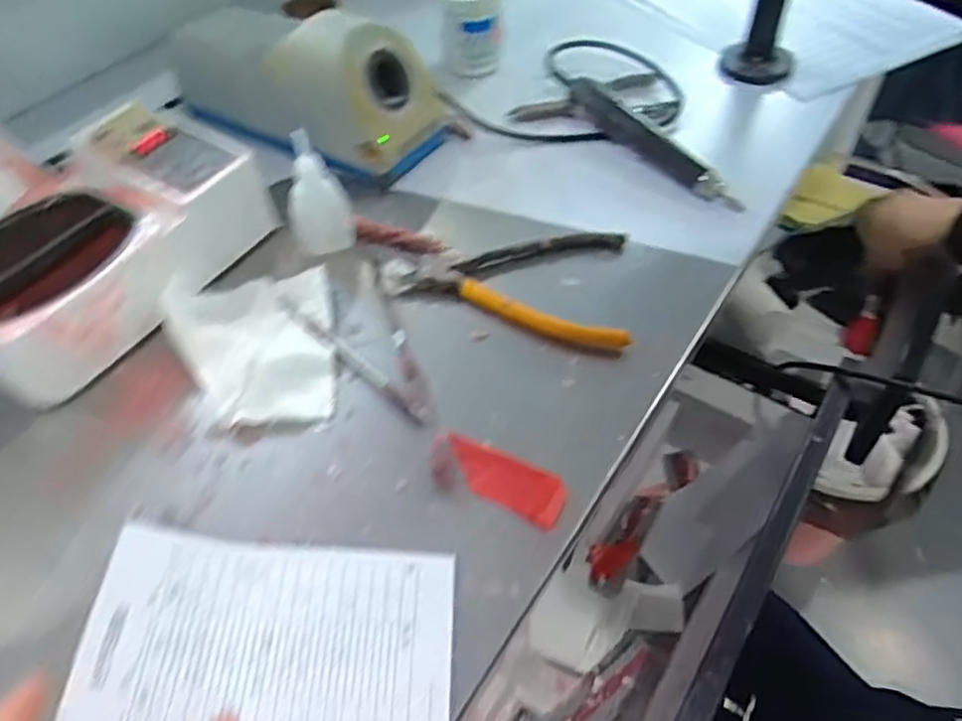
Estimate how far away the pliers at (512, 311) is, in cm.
44.0
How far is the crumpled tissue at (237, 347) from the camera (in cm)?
39.9
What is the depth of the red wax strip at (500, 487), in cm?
34.6
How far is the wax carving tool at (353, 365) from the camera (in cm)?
39.8
